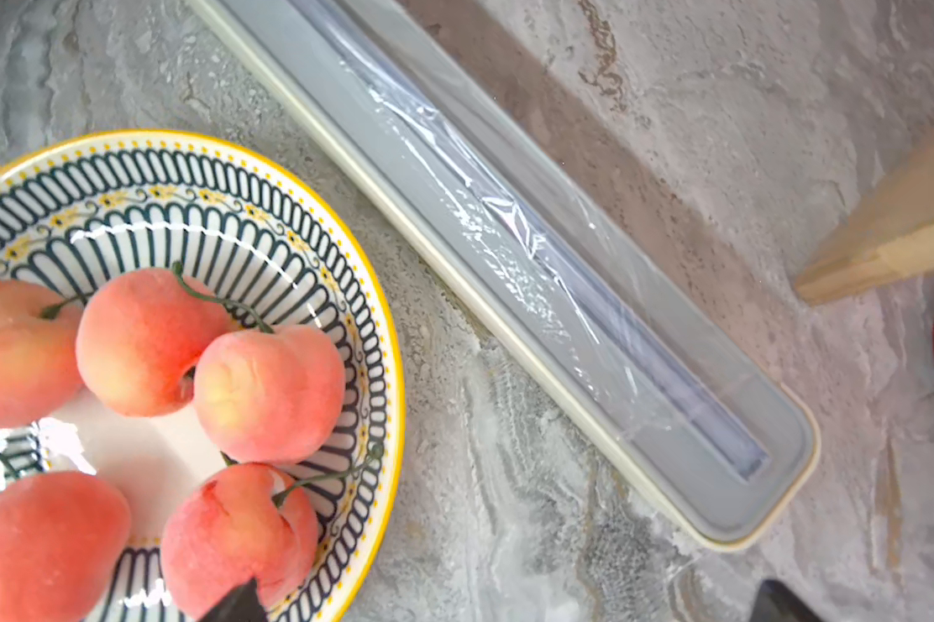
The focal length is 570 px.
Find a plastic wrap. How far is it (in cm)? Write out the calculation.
Location: (703, 431)
Edges: (389, 218), (498, 108)
Size in the image = √((498 − 389)² + (218 − 108)²) = 155 px
Real size ≈ 5.2 cm
Distance = focal length × real size / size in the image = 570 × 5.2 / 155 = 19.1 cm
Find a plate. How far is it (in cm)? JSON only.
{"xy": [115, 203], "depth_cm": 23.4}
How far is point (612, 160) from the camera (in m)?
0.26
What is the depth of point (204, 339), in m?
0.20
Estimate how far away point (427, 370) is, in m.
0.24
